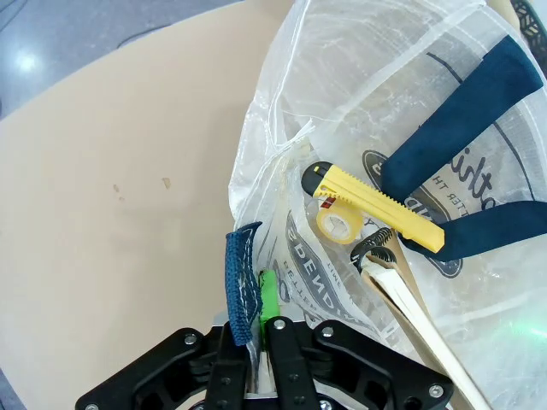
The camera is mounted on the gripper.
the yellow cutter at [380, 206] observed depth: 22.9 cm
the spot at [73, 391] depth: 29.4 cm
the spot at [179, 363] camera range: 9.0 cm
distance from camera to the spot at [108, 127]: 31.8 cm
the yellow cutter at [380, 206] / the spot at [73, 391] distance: 42.6 cm
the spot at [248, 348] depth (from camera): 9.5 cm
